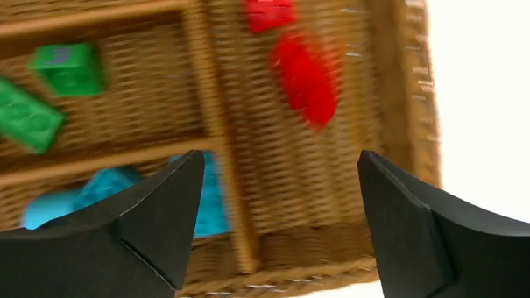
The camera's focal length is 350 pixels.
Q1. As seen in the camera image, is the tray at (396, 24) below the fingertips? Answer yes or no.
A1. no

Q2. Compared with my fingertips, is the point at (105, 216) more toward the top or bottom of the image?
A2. bottom

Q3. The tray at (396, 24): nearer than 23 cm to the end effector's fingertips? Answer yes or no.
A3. yes

